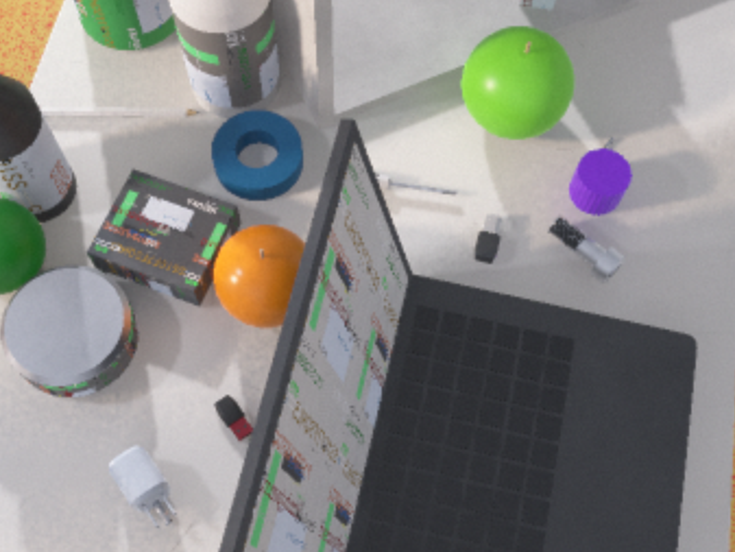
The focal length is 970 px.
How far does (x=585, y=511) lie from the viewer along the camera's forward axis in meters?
0.618

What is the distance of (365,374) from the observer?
59.4 cm

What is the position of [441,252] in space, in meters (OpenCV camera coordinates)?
(0.054, -0.017, 0.702)

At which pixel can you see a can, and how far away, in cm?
[70,330], 63.5 cm

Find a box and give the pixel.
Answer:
[164,236]

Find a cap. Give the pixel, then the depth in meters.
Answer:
(600, 182), 0.692 meters

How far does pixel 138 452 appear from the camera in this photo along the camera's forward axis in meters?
0.605

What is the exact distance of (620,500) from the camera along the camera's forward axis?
62.1 cm

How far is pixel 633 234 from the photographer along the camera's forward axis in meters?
0.711

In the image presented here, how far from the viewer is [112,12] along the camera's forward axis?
0.715 metres

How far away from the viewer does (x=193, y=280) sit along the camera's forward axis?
65.9 centimetres

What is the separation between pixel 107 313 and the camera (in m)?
0.641

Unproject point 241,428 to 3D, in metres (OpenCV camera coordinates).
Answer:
(-0.084, 0.102, 0.641)
